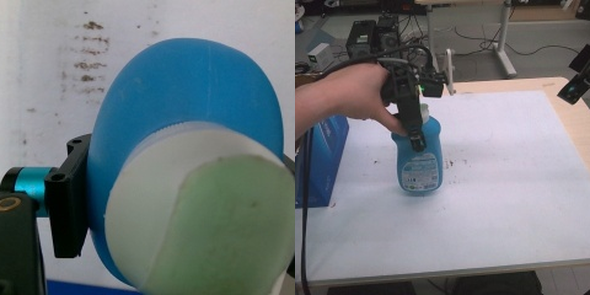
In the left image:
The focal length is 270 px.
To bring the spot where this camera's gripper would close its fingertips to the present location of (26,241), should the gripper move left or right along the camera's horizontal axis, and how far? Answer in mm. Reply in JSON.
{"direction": "left", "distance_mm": 37}

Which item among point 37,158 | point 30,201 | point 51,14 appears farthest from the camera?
point 37,158

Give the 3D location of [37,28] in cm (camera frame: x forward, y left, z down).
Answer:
(23.1, 9.6, -10.4)

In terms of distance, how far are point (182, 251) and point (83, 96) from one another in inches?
8.38

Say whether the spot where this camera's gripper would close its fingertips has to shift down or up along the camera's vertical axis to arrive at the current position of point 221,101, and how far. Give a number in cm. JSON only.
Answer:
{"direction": "up", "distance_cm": 2.0}

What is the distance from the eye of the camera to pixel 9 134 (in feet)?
0.830

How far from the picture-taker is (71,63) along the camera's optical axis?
239mm

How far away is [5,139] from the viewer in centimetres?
25.4

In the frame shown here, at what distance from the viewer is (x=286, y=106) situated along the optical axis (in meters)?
0.251

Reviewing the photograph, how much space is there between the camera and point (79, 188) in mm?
85

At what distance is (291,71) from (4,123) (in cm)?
27.3

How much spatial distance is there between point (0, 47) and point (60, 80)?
5.9 cm

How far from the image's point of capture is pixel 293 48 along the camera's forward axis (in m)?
0.239

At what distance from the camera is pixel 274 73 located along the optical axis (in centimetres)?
24.4

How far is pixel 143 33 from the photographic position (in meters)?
0.234

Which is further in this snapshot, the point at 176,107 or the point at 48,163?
the point at 48,163

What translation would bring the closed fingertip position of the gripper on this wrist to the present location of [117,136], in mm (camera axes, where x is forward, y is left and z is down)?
(-33, 19, -9)

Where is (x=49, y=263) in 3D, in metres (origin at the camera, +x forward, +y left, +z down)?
(0.288, 0.106, 0.127)

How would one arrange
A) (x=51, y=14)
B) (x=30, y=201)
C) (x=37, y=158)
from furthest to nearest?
(x=37, y=158) > (x=51, y=14) > (x=30, y=201)

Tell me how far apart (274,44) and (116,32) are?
14.2 cm

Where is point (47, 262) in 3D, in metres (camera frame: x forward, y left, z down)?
(0.288, 0.109, 0.125)

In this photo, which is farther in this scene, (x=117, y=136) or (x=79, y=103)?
(x=79, y=103)

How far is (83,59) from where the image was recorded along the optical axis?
238mm

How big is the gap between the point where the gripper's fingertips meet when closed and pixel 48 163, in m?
0.183

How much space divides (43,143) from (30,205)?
198mm
